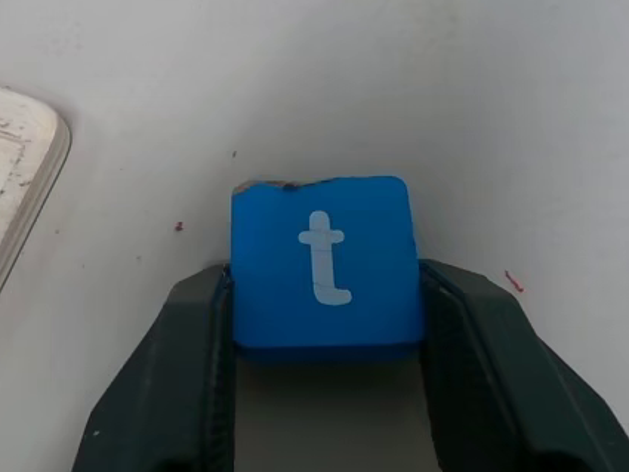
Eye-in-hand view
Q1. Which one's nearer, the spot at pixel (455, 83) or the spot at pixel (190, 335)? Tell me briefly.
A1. The spot at pixel (190, 335) sits closer.

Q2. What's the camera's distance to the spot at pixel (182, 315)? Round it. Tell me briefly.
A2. It's 8 cm away.

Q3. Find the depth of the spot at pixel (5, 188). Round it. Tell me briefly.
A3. Close to 10 cm.

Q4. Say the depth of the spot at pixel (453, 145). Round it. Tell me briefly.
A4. Depth: 11 cm.

